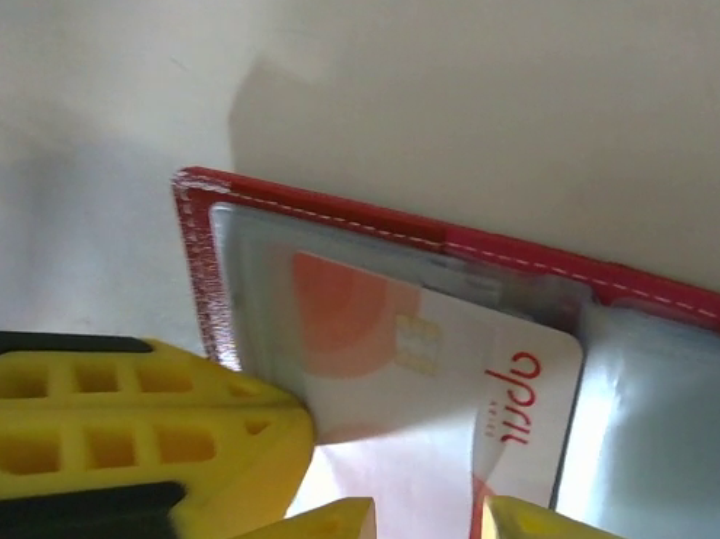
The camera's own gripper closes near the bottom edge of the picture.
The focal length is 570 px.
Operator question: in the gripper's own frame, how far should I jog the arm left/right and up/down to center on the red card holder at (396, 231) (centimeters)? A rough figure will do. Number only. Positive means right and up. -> -1, 4
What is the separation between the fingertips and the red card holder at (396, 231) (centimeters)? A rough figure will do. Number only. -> 5
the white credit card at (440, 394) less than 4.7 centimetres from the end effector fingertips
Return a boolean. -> True
